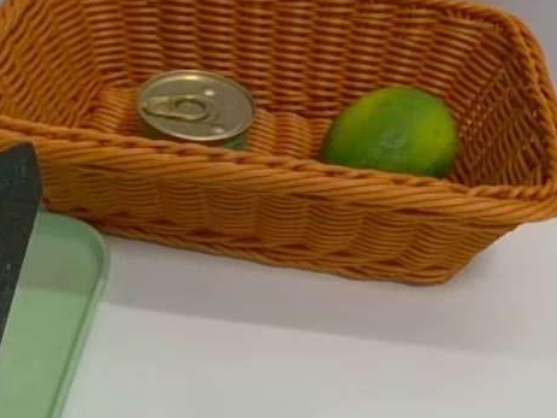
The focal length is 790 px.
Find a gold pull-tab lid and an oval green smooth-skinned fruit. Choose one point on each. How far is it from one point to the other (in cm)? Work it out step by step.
Gold pull-tab lid: pixel (194, 106), depth ≈ 43.8 cm
Oval green smooth-skinned fruit: pixel (391, 129), depth ≈ 40.4 cm
Difference across the image ≈ 10.6 cm
Depth difference = 43.8 − 40.4 = 3.4 cm
Straight-line distance = √(difference across the image² + depth difference²) = √(10.6² + 3.4²) = 11.1 cm
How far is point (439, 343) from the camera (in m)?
0.403
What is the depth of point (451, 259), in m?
0.397
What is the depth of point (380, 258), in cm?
40.6
